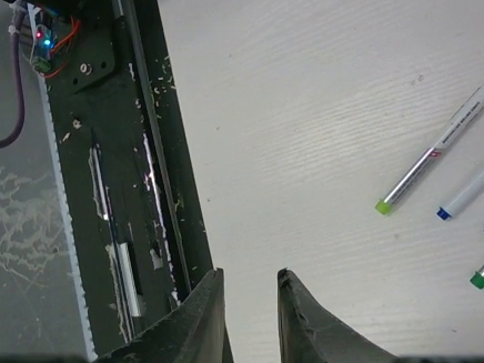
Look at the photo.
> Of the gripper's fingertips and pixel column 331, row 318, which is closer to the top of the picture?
the gripper's fingertips
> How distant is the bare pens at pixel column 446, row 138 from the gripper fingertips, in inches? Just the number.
7.3
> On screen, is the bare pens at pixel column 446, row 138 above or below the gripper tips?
above
